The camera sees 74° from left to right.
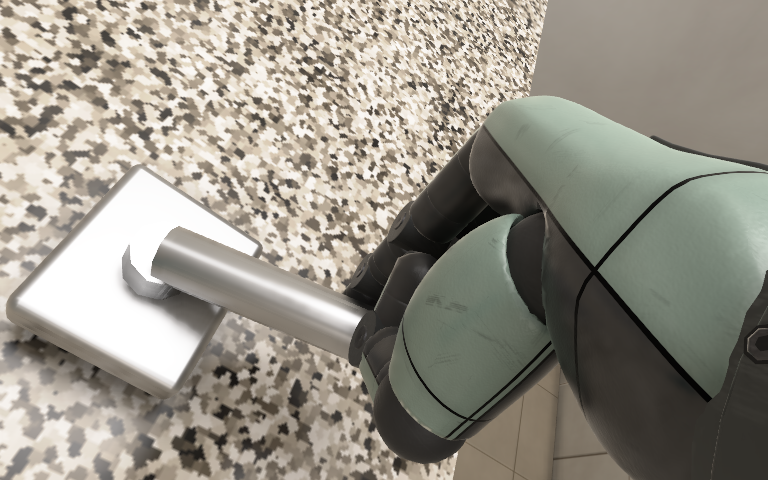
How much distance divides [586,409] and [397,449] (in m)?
0.049

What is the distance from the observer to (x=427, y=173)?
1.111ft

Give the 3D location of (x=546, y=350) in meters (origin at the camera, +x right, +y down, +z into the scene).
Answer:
(0.028, 0.019, 0.089)

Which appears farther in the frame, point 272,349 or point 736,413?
point 272,349

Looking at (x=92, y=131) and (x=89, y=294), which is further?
(x=92, y=131)

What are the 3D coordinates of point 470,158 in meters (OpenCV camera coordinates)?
(0.022, -0.020, 0.128)

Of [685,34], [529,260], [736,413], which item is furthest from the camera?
[685,34]

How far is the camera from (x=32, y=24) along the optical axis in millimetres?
224

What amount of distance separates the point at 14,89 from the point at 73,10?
0.055 metres

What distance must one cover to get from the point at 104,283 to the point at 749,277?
17.7 cm

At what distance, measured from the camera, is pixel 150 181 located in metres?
0.195

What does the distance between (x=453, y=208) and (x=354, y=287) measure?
1.88 inches

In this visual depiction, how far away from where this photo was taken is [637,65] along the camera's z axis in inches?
52.80

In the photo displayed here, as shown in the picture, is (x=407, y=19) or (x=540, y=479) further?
(x=540, y=479)

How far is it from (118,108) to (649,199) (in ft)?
0.758

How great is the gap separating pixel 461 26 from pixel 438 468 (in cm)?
36.3

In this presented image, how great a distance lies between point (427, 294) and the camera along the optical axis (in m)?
0.099

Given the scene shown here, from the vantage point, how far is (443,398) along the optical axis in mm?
98

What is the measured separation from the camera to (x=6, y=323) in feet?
0.573

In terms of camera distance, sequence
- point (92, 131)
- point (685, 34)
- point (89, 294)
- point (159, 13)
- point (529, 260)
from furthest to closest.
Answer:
point (685, 34), point (159, 13), point (92, 131), point (89, 294), point (529, 260)

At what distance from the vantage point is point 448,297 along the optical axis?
0.307ft

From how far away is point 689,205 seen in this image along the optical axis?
6.5cm

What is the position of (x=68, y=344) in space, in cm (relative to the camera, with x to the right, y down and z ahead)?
(-10.1, 3.4, 16.4)
